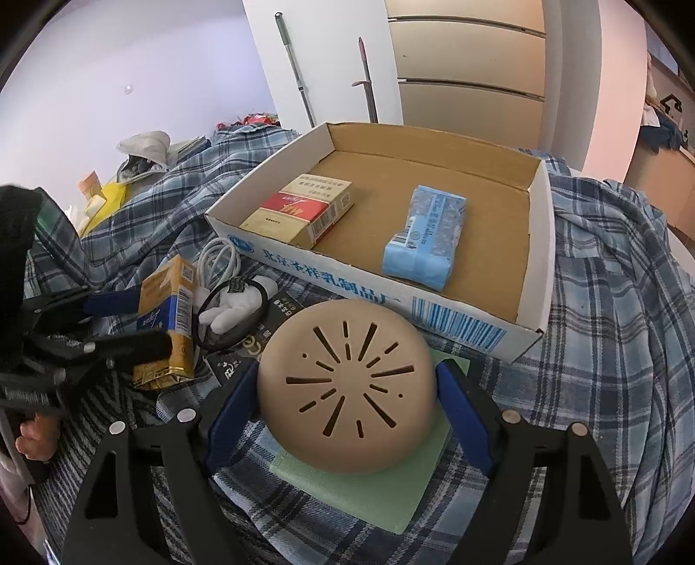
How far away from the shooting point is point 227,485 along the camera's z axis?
9.7 cm

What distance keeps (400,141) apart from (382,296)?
19.0 cm

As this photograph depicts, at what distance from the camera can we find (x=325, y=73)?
1141 mm

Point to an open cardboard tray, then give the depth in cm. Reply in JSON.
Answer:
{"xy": [347, 278], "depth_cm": 14.3}

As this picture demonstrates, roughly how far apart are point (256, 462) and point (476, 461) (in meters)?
0.109

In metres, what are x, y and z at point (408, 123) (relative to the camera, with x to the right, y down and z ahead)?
(0.231, -0.618, 0.834)

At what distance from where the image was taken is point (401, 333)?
0.116 m

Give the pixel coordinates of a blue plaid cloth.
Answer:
(608,304)

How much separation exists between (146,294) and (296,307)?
12.3cm

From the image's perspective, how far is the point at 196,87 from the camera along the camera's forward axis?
71.44 inches

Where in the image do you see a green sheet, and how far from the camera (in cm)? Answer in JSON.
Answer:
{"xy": [369, 491], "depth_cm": 9.2}

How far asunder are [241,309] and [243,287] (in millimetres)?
16

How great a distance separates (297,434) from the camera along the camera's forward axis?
0.300 ft

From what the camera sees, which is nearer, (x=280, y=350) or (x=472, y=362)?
(x=280, y=350)

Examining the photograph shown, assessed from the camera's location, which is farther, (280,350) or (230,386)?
(280,350)

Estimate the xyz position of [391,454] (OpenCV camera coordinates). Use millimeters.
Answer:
(17, 64, 88)

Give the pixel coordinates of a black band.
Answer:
(236,304)

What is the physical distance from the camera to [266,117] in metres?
2.413

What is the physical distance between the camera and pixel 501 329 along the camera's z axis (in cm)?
10.6

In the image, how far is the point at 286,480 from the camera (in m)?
0.100

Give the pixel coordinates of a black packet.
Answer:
(247, 352)

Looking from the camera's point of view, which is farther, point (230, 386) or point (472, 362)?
point (472, 362)

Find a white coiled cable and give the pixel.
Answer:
(219, 260)
